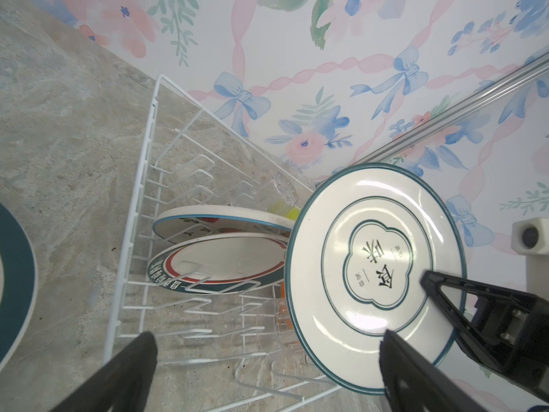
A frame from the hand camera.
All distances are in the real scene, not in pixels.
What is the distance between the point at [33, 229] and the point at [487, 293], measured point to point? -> 16.5 inches
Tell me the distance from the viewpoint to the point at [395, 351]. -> 3.3 inches
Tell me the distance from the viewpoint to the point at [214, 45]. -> 16.7 inches
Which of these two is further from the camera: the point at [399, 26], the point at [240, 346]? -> the point at [399, 26]
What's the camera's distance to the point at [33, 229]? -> 8.4 inches
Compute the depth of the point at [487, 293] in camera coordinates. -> 8.0 inches
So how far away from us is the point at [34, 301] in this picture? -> 7.0 inches
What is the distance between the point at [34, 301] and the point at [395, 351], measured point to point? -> 10.1 inches
